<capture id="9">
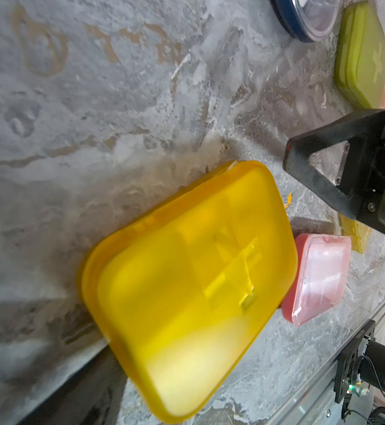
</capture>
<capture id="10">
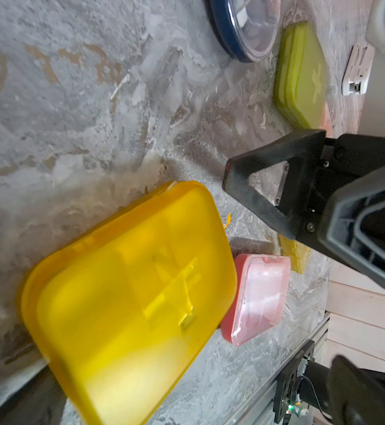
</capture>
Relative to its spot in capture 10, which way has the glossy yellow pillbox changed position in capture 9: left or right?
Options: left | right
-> right
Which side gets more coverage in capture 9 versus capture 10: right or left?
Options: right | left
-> left
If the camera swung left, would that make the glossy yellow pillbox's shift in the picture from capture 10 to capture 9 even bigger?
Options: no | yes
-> yes
